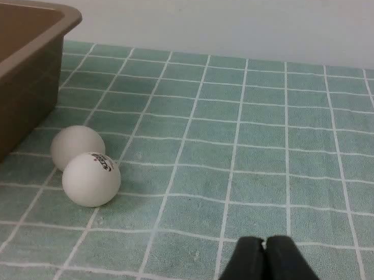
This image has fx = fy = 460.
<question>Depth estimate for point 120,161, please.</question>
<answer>~16.1 in</answer>
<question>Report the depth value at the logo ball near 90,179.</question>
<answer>~13.4 in</answer>
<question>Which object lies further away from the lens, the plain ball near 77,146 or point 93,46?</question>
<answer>point 93,46</answer>
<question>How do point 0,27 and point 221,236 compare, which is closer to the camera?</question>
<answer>point 221,236</answer>
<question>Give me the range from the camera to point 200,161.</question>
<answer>~15.9 in</answer>
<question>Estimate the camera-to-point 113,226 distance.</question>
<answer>~13.6 in</answer>
